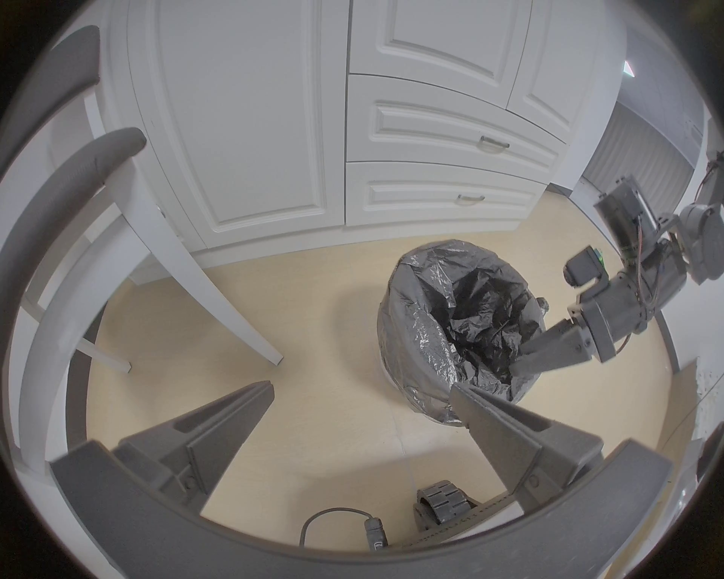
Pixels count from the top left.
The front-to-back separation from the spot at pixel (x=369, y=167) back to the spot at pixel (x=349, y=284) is 119 mm.
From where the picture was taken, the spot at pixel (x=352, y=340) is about 439 mm away.
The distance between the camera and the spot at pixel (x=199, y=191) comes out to 333 mm.
